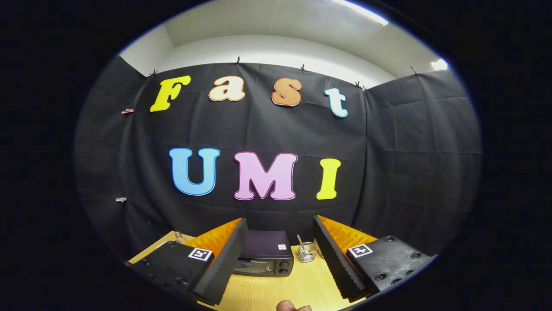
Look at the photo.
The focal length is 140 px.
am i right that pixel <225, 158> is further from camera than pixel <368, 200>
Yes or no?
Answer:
no
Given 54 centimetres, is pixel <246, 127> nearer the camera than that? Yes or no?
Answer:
no
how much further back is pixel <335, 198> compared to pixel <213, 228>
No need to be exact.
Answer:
Roughly 18 centimetres.
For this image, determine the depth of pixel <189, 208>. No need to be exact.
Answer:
Depth: 68 centimetres.
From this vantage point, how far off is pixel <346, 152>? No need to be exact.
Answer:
Estimated at 91 centimetres.
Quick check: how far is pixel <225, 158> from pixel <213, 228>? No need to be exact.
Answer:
roughly 50 centimetres
